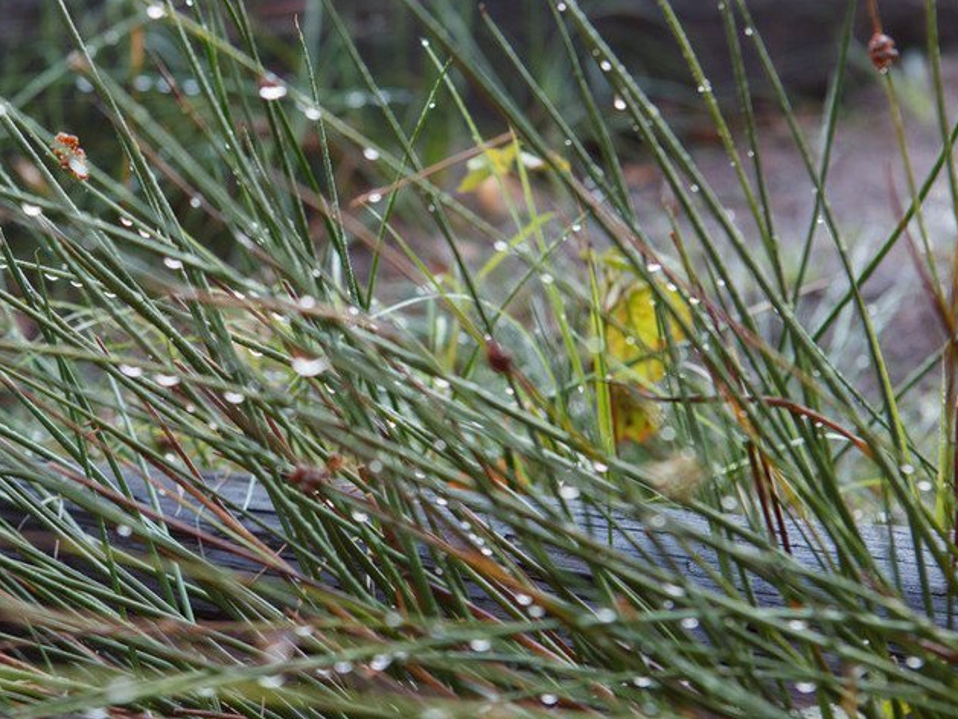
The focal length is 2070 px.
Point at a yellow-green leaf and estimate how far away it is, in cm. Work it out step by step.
Pixel: (640, 334)
Endpoints: (635, 383), (645, 282)
Size in the image = sqrt((645 - 635)^2 + (383 - 282)^2) = 101 px
True size: about 4.7 cm
Distance from the camera = focal length * true size / size in the image = 2070 * 4.7 / 101 = 96.3 cm
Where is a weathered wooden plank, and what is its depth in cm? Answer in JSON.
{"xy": [194, 524], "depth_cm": 84.3}
